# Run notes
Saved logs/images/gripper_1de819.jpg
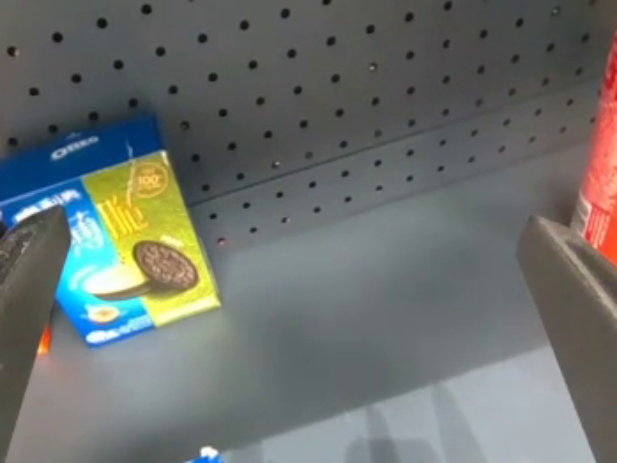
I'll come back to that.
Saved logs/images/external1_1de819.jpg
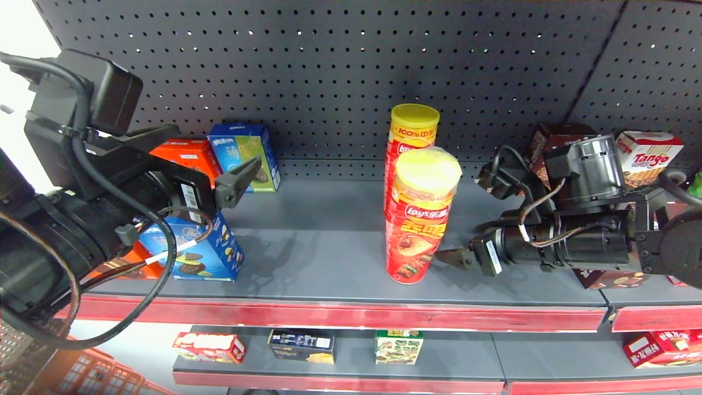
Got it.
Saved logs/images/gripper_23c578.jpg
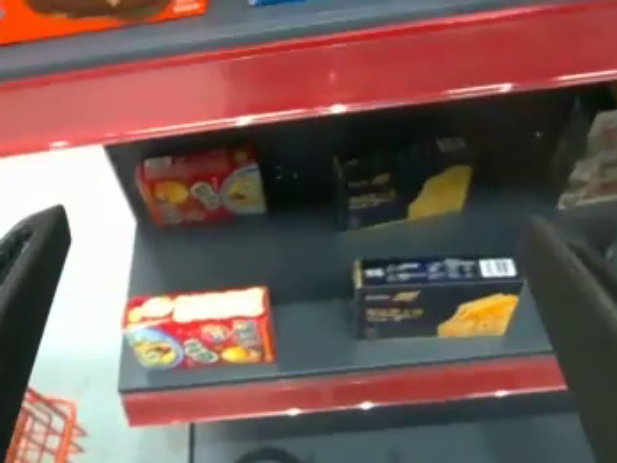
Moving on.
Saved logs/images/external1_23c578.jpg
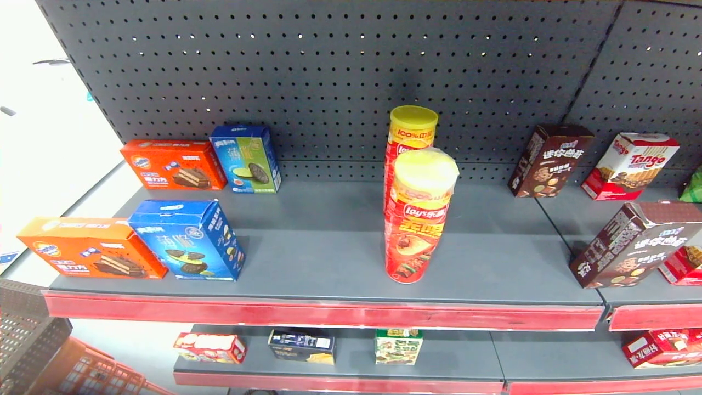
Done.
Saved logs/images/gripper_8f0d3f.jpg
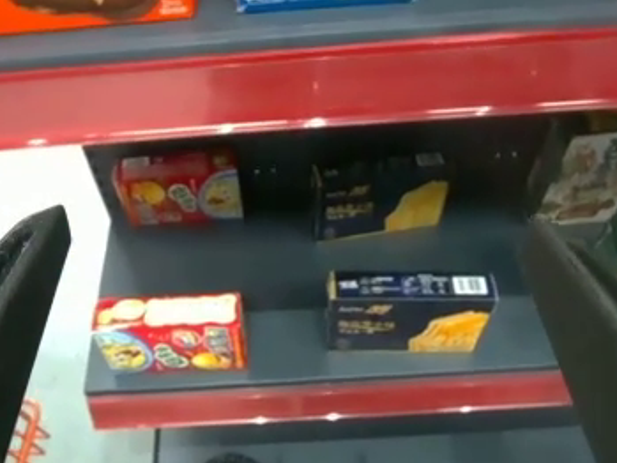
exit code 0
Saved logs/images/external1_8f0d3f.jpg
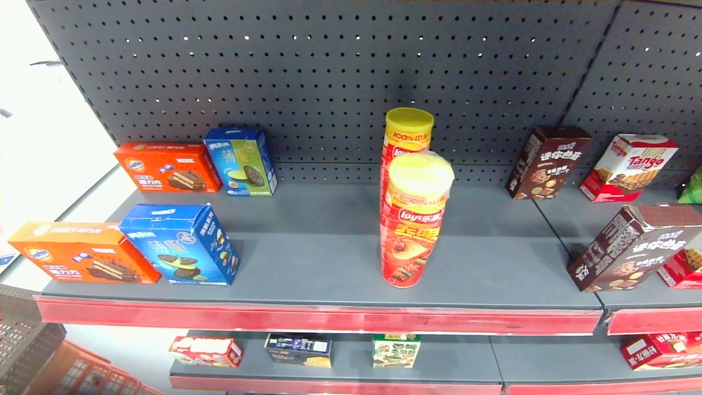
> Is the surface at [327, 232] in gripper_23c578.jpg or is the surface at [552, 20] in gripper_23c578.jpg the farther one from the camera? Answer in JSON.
{"result": "surface at [327, 232] in gripper_23c578.jpg"}
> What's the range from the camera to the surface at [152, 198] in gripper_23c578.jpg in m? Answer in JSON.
{"result_m": 0.733}
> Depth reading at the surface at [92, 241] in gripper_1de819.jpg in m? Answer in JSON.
{"result_m": 0.330}
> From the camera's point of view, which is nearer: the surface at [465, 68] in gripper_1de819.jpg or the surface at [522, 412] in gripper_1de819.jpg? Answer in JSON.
{"result": "surface at [522, 412] in gripper_1de819.jpg"}
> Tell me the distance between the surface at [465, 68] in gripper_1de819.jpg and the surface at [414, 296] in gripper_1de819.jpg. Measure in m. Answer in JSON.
{"result_m": 0.157}
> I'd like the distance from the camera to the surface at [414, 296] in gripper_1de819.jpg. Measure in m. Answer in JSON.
{"result_m": 0.401}
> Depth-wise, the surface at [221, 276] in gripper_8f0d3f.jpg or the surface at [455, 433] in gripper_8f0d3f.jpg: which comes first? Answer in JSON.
{"result": "surface at [221, 276] in gripper_8f0d3f.jpg"}
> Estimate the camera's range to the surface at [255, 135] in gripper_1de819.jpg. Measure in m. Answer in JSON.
{"result_m": 0.384}
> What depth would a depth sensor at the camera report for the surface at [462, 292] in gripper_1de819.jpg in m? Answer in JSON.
{"result_m": 0.401}
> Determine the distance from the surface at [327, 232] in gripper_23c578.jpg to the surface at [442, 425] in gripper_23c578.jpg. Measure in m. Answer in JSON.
{"result_m": 0.486}
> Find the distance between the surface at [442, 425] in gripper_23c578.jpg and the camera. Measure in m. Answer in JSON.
{"result_m": 1.013}
